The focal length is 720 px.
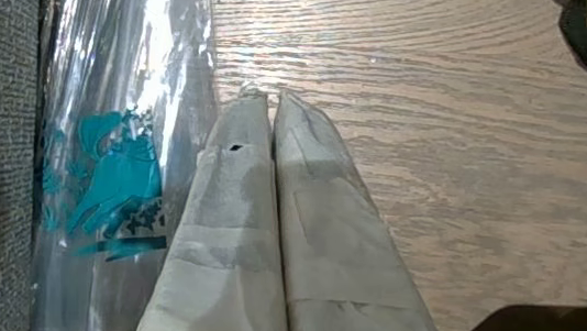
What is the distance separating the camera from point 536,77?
58.8 centimetres

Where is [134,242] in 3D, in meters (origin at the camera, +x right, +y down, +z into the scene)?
(-0.103, 0.050, 0.456)

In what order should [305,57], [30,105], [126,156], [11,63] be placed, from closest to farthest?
[11,63] < [30,105] < [126,156] < [305,57]

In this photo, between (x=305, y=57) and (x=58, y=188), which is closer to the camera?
(x=58, y=188)

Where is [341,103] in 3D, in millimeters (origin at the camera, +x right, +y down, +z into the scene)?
(37, -49, 575)

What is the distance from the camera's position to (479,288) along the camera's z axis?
1.951 feet

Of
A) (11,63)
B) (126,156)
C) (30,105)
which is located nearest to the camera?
(11,63)

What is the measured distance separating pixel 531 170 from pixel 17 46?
0.408m

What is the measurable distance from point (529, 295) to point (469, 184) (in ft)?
0.335

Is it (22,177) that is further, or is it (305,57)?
(305,57)

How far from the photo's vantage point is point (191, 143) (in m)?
0.494

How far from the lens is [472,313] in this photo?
595 mm

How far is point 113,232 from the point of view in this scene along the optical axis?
0.458m

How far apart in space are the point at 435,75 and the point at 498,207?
0.383 ft

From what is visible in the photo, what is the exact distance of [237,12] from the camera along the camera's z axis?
0.562m

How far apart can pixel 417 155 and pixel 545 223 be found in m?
0.117

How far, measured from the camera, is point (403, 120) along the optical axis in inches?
22.83

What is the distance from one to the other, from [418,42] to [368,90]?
5.4 centimetres

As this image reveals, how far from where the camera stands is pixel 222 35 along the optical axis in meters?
0.562

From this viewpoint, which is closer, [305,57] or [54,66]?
[54,66]

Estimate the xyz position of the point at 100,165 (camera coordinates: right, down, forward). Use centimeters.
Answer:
(-12.8, 0.0, 46.3)

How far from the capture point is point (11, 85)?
37.5 centimetres

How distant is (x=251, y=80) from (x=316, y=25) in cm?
6.7
